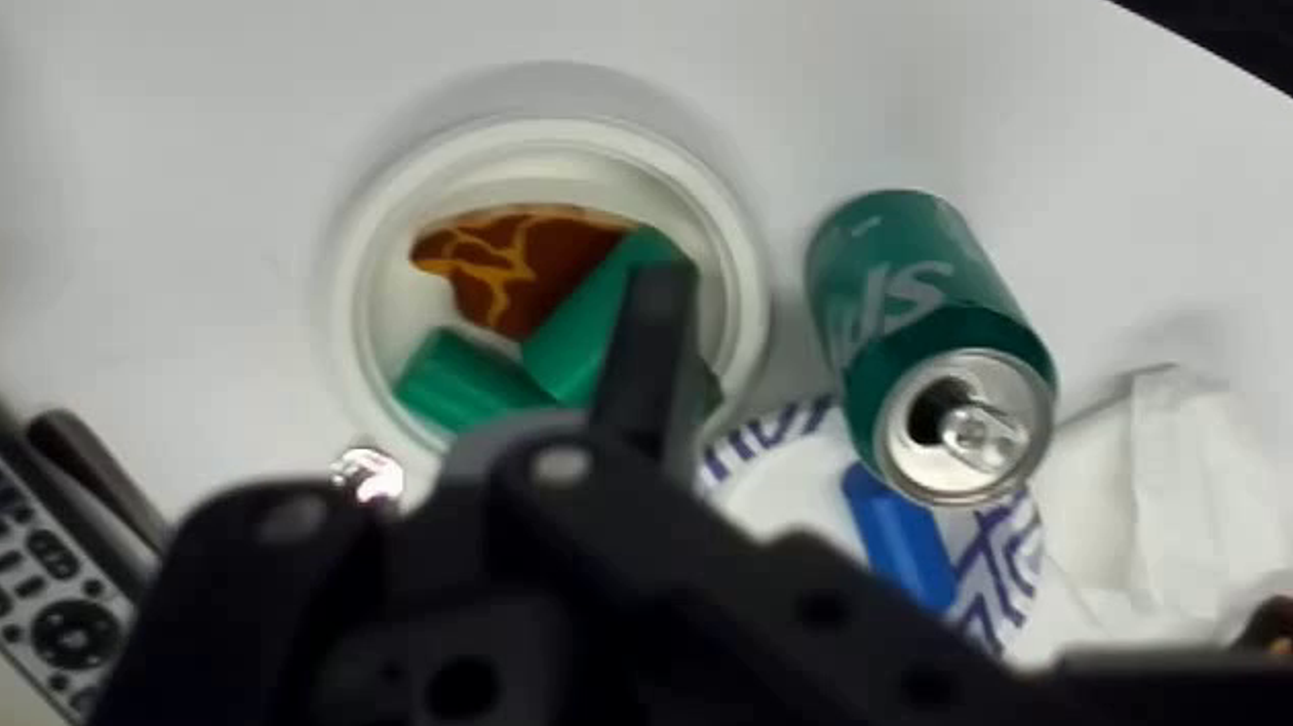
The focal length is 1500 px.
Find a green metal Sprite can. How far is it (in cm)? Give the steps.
Pixel: (943, 368)
Edges: (838, 378), (1021, 315)
Size in the image = sqrt((1021 - 838)^2 + (378 - 315)^2) = 194 px
Actual size ≈ 5.8 cm
Distance from the camera = focal length * actual size / size in the image = 1500 * 5.8 / 194 = 44.8 cm
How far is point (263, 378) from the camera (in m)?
0.537
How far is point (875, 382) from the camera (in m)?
0.443
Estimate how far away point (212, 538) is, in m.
0.105
